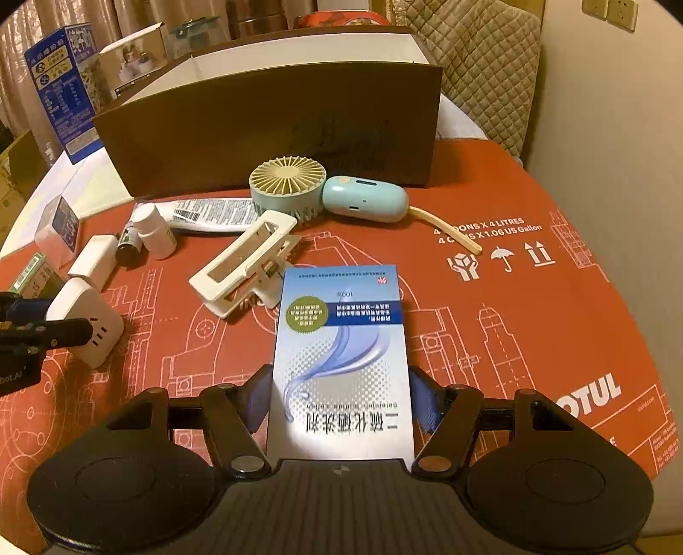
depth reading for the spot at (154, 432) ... 6.1 cm.
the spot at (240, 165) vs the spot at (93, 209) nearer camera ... The spot at (240, 165).
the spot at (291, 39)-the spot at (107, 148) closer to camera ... The spot at (107, 148).
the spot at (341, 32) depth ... 33.2 cm.
